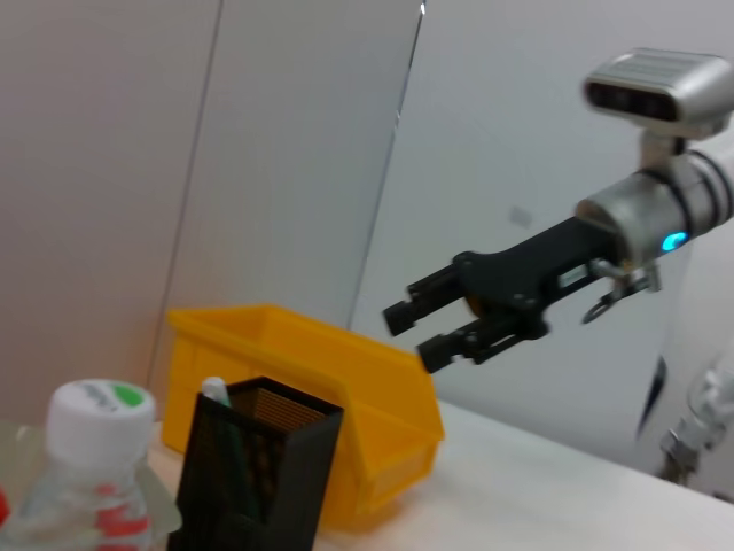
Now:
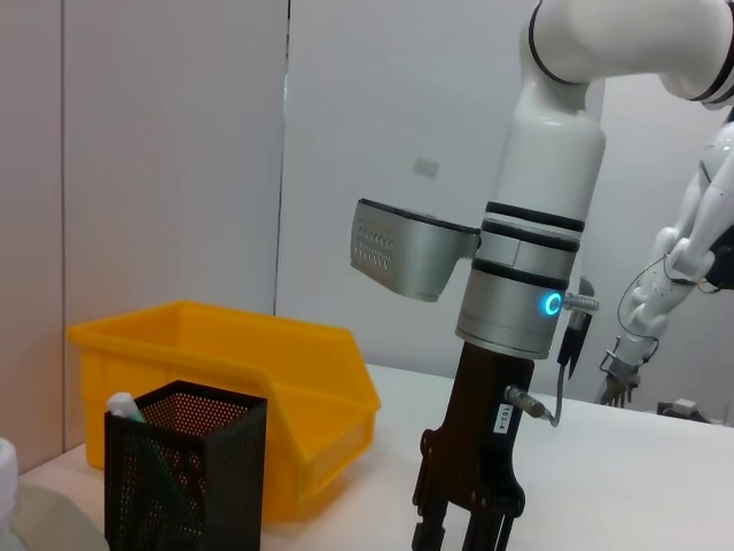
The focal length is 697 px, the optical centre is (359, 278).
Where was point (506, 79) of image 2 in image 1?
[614, 140]
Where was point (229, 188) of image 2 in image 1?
[328, 206]
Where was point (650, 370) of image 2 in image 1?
[714, 461]
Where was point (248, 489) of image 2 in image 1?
[313, 491]
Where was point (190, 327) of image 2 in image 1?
[274, 330]
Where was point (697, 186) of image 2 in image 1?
out of view
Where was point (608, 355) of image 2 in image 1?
[670, 434]
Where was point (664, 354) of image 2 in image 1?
[728, 444]
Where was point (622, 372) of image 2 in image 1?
[682, 455]
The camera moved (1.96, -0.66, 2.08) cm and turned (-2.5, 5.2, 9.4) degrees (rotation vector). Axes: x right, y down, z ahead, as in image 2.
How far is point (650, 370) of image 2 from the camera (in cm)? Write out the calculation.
Same point in image 1: (714, 461)
Lens distortion: small
With the camera's turn undone = (714, 461) rotated by (2.5, -5.2, -9.4) degrees = (656, 370)
Disparity in x = 656 − 650 = 6 px, too small to triangulate
Estimated depth ≈ 238.7 cm
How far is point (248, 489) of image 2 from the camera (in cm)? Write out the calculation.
Same point in image 1: (313, 491)
Lens distortion: small
With the camera's turn undone = (313, 491) rotated by (2.5, -5.2, -9.4) degrees = (283, 470)
Disparity in x = 283 − 248 = 35 px
Pixels from centre = 283 − 359 = -76 px
Depth = (focal length × move right − pixels from centre × move ahead) / disparity = (697 × 1.96 − (-76) × 2.08) / 35 = (1366.12 − (-158.08)) / 35 = 1524.2 / 35 = 43.5 cm
